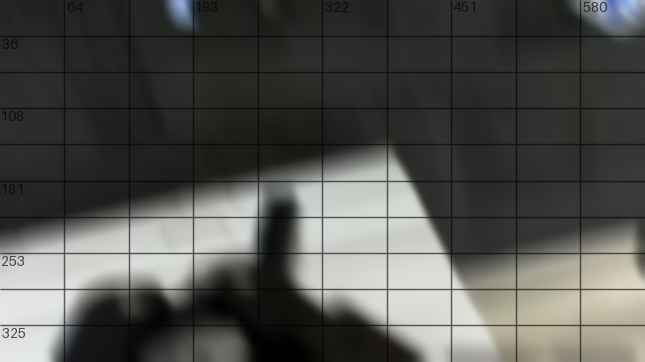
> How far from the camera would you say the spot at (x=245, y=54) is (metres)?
1.35 m.
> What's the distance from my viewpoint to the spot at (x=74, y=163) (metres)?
1.42 m.
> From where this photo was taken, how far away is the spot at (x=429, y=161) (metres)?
1.47 m.
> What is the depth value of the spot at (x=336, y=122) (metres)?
1.42 m.
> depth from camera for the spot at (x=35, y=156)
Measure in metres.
1.40 m.
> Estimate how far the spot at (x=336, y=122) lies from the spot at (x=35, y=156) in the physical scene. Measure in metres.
0.66 m.
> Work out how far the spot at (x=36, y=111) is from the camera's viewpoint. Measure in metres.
1.37 m.
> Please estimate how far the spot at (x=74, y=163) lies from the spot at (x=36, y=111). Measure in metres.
0.13 m.
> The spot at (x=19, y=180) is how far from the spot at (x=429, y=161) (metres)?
0.91 m.
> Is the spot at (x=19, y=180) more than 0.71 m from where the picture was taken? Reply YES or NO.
YES.
